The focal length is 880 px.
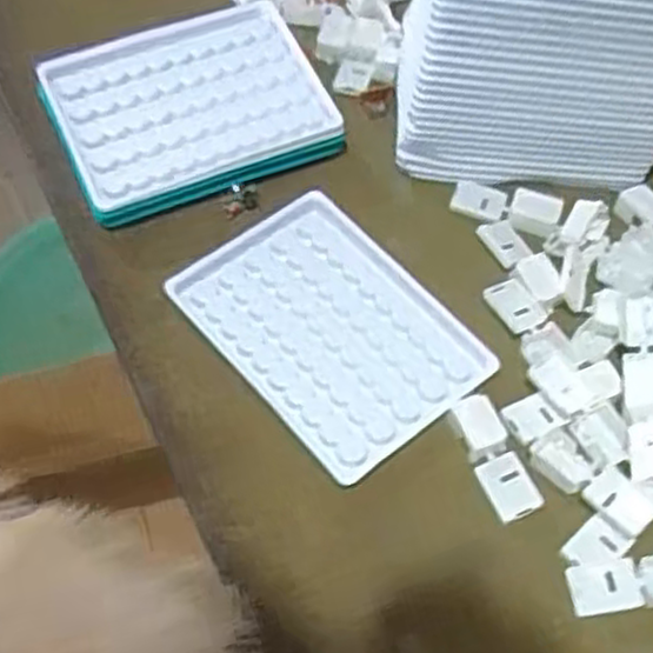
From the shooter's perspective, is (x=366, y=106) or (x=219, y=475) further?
(x=366, y=106)

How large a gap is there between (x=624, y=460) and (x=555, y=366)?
0.168ft

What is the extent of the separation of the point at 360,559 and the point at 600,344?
0.485 ft

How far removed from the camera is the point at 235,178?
0.437 metres

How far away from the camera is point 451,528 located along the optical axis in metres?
0.353

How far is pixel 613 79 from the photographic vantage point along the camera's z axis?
41.0 cm

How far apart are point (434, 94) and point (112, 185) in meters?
0.160

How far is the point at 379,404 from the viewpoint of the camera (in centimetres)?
38.0

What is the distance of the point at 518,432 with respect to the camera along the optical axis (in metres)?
0.375

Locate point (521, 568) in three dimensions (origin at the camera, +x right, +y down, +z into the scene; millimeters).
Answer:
(78, 97, 345)

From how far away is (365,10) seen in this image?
50.8 cm

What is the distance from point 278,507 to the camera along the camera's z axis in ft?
1.170

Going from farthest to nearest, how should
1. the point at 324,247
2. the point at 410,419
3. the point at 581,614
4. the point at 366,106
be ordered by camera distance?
the point at 366,106 → the point at 324,247 → the point at 410,419 → the point at 581,614

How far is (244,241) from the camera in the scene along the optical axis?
1.389 feet

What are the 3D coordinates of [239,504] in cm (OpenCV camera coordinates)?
(-3.6, 7.3, 35.9)

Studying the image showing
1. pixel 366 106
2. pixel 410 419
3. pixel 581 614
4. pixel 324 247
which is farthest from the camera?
pixel 366 106

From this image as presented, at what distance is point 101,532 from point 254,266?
0.164m

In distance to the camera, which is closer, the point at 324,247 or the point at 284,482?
the point at 284,482

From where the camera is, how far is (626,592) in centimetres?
33.9

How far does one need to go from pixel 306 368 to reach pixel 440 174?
0.445 feet

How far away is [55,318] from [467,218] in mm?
874

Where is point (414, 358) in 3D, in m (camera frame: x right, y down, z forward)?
(0.040, 0.015, 0.395)

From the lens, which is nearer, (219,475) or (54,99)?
(219,475)
